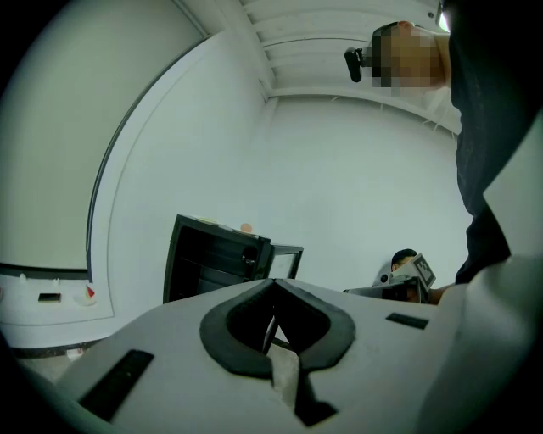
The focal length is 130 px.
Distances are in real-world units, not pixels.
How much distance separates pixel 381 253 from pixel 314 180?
2.843 ft

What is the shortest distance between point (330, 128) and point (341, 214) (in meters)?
0.96

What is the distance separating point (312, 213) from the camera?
1068 mm

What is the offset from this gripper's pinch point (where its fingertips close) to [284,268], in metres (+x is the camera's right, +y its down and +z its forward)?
(0.053, 0.216, 0.531)

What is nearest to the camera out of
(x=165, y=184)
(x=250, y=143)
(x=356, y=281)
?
(x=165, y=184)

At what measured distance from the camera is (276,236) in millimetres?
1120

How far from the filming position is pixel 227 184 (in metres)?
1.17

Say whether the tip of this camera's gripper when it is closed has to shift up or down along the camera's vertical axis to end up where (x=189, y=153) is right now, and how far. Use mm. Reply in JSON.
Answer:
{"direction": "up", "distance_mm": 507}

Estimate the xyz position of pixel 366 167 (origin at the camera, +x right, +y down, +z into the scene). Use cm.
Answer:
(87.5, -46.8, 100.4)

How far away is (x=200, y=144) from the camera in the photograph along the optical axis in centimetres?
81.2

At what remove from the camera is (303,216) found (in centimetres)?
108.4

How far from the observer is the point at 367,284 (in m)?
0.85

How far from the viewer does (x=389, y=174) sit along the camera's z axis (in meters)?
0.93

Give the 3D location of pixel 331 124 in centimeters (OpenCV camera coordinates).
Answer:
(64.7, -103.4, 116.5)

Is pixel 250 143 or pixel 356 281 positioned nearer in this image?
pixel 356 281

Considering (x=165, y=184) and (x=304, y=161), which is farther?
(x=304, y=161)

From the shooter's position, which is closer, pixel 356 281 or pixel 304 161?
pixel 356 281

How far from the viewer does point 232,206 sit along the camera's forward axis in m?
1.26

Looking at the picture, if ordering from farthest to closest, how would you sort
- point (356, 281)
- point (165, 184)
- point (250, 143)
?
1. point (250, 143)
2. point (356, 281)
3. point (165, 184)

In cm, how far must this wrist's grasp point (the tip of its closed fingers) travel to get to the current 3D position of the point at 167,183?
91.6

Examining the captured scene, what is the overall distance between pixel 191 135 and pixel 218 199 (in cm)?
57.3

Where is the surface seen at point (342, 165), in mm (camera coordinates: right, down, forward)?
(649, -482, 1067)

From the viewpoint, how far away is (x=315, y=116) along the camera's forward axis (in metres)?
1.23

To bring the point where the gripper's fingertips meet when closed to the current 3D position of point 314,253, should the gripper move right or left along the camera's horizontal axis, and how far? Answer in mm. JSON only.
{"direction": "right", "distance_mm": 334}

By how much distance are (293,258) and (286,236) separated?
38.3cm

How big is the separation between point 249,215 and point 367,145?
1399mm

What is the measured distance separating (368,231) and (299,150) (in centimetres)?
100.3
